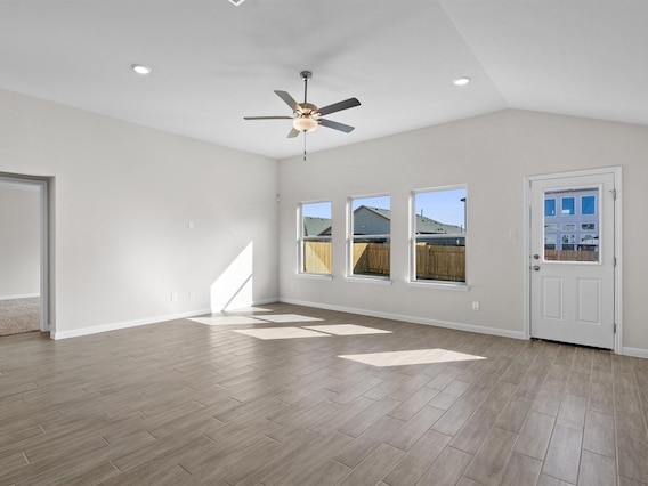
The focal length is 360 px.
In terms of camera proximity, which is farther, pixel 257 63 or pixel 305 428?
pixel 257 63

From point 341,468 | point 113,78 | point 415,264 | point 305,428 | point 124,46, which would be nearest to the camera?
point 341,468

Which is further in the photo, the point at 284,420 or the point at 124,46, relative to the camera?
the point at 124,46

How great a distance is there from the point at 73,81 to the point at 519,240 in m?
5.82

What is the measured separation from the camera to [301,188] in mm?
7288

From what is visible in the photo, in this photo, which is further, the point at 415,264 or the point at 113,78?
the point at 415,264

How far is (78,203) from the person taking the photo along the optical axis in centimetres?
475

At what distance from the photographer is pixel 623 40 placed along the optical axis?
264 cm

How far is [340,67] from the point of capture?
145 inches

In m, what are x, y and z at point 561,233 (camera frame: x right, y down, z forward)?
(2.99, -0.12, 4.63)

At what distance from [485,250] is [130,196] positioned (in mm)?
5280

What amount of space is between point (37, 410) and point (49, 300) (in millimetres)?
2658

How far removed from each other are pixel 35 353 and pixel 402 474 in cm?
427

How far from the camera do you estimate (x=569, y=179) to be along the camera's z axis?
14.9ft

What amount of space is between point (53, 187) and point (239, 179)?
10.0ft

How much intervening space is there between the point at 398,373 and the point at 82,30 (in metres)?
4.23

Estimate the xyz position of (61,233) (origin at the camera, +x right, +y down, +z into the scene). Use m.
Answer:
(-3.49, -0.13, 4.60)

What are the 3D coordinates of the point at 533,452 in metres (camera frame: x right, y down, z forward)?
(1.28, 1.28, 2.24)

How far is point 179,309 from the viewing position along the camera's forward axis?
19.5 ft

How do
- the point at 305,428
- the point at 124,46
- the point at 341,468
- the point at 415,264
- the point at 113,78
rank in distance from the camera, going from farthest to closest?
the point at 415,264 > the point at 113,78 > the point at 124,46 > the point at 305,428 > the point at 341,468

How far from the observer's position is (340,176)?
22.0 feet

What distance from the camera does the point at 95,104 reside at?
4.62 metres

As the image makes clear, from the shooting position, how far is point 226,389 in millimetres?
3090
